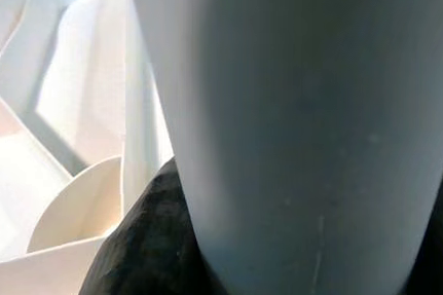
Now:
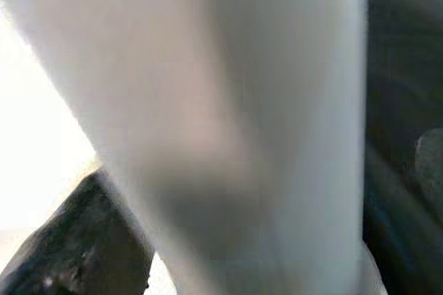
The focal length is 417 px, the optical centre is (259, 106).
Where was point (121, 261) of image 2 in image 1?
on the gripper
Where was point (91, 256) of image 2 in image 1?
on the gripper
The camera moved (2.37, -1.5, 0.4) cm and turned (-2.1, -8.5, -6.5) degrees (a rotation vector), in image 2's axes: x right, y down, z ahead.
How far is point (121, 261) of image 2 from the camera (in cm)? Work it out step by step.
Same point in image 1: it moves with the camera, so can't triangulate
Depth by eye ≈ 7.5 cm
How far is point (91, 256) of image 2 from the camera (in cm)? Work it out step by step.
Same point in image 1: it moves with the camera, so can't triangulate
Depth by eye ≈ 6.7 cm
